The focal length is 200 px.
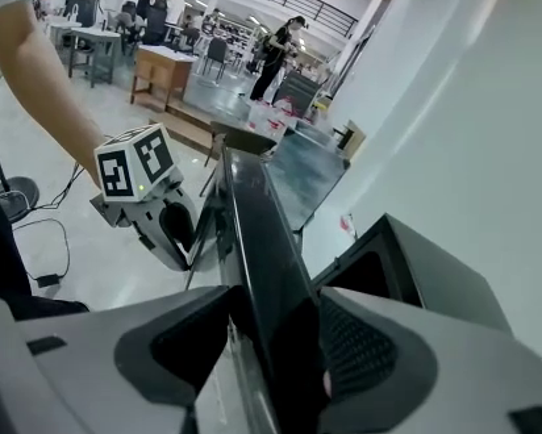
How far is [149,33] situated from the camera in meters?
2.163

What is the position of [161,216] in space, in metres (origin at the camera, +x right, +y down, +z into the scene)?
(-0.148, 0.002, 0.248)

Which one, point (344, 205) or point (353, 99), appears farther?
point (353, 99)

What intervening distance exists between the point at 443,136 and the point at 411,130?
0.992 feet

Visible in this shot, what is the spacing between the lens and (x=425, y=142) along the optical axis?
3.088ft

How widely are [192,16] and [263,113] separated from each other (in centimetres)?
394.8

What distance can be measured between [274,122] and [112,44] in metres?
2.879

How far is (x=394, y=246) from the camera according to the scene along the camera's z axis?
21.5 centimetres

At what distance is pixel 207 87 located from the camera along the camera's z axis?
9.706ft

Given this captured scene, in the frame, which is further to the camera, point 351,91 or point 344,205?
point 351,91

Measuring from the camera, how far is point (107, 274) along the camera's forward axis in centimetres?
92.2

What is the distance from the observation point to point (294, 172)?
4.690 feet

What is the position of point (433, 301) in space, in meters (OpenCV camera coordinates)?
(0.157, 0.088, 0.157)

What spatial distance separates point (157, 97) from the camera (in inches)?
84.21

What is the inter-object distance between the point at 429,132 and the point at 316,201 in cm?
93.6

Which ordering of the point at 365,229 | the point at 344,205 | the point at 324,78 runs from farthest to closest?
the point at 324,78
the point at 344,205
the point at 365,229

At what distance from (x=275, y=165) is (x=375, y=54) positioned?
2.004 metres

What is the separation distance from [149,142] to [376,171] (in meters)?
1.455

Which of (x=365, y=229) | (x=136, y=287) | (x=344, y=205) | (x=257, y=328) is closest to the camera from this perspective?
(x=257, y=328)

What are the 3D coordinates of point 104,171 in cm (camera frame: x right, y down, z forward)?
(-19.2, -4.7, 18.5)

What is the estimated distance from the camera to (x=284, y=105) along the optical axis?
2187mm

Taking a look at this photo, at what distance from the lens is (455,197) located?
0.665 m

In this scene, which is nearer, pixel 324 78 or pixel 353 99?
pixel 353 99
